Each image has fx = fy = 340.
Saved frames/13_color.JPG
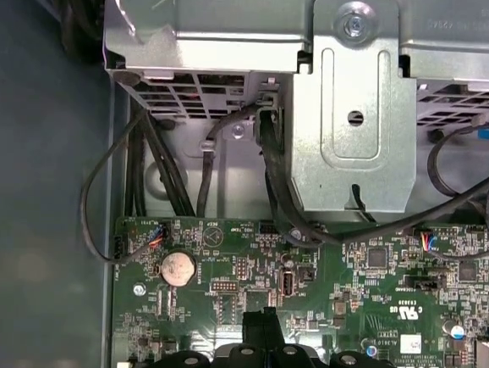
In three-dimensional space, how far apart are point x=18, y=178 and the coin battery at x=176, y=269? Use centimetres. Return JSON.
{"value_cm": 10.5}
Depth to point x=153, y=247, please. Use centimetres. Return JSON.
{"value_cm": 20.5}
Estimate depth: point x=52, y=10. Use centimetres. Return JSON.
{"value_cm": 13.3}
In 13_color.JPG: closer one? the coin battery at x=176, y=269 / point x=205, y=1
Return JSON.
{"value": "point x=205, y=1"}
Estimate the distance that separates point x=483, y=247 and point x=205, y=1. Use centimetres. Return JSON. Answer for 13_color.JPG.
{"value_cm": 21.6}
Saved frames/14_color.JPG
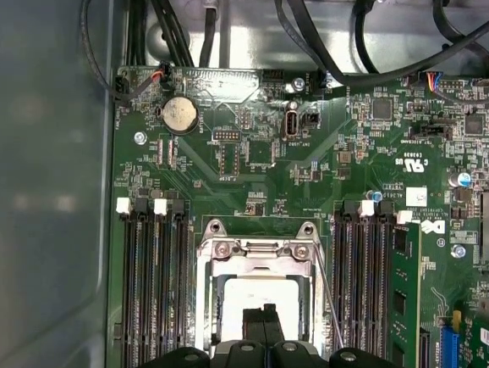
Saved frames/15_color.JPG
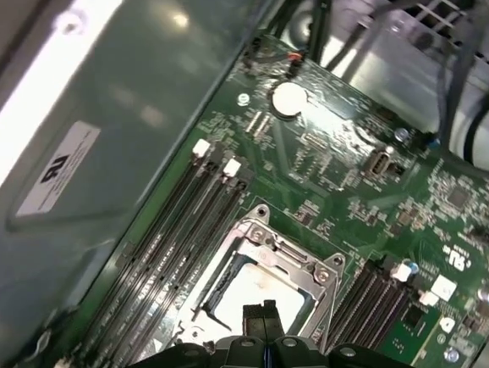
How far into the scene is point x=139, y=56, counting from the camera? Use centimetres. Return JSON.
{"value_cm": 9.8}
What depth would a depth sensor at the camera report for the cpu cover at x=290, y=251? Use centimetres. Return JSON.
{"value_cm": 19.9}
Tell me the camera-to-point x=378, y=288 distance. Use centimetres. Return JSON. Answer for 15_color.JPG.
{"value_cm": 20.1}
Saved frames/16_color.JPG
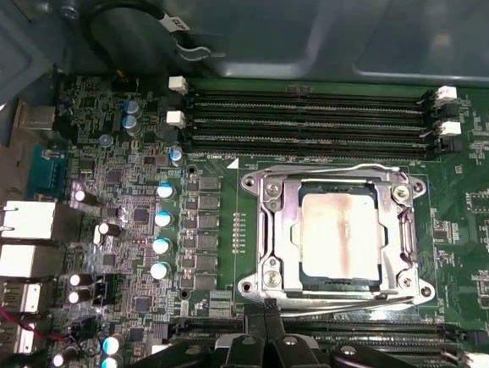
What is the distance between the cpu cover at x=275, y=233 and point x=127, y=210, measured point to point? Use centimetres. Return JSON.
{"value_cm": 8.0}
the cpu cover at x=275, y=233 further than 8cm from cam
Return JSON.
{"value": true}
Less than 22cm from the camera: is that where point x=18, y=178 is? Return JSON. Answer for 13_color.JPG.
{"value": true}
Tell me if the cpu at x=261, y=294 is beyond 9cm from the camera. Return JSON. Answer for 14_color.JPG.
{"value": true}
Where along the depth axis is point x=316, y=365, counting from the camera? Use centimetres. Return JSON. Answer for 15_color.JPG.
{"value_cm": 9.5}
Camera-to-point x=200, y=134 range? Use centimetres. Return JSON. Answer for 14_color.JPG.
{"value_cm": 20.2}
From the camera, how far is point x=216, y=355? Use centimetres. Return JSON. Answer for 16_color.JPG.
{"value_cm": 10.7}
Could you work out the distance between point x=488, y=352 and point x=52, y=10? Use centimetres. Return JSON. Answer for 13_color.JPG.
{"value_cm": 28.9}
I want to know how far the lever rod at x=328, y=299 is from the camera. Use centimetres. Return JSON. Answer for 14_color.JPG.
{"value_cm": 19.8}
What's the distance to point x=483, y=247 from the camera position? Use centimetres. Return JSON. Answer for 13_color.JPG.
{"value_cm": 21.1}
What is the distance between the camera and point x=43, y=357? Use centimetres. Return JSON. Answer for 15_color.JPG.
{"value_cm": 19.8}
